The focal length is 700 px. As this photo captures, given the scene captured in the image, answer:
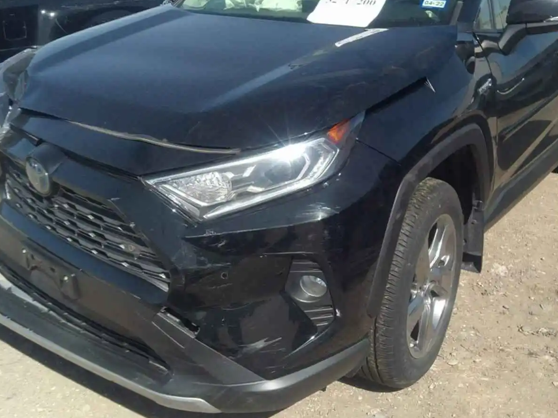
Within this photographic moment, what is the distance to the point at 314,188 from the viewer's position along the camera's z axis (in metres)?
2.13

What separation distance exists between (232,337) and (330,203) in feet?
1.65

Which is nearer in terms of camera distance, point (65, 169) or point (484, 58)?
point (65, 169)

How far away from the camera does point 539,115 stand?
3491 millimetres

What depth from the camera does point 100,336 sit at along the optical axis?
7.92 ft

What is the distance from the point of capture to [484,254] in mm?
4037

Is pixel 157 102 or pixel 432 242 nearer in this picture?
pixel 157 102

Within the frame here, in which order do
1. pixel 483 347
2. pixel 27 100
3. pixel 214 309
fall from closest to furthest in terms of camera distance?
1. pixel 214 309
2. pixel 27 100
3. pixel 483 347

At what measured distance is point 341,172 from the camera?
2.17 metres

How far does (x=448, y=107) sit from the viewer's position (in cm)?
258

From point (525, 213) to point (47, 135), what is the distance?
130 inches

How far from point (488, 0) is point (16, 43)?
4223 mm

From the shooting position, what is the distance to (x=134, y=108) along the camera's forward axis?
2.32m

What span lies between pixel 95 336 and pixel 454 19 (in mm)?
1891

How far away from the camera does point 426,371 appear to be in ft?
9.57

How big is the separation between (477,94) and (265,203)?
1173mm

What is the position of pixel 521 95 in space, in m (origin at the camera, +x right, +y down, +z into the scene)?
(1.13, -0.53, 3.19)

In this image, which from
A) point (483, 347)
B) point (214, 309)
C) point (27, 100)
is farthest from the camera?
point (483, 347)

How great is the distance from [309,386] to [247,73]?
109 centimetres

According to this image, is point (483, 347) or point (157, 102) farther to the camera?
point (483, 347)

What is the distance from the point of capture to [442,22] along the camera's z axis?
2871 mm

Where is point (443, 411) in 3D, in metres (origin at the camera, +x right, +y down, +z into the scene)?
(0.65, 0.80, 2.79)

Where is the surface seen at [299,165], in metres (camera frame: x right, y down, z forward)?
(0.06, -0.13, 2.14)
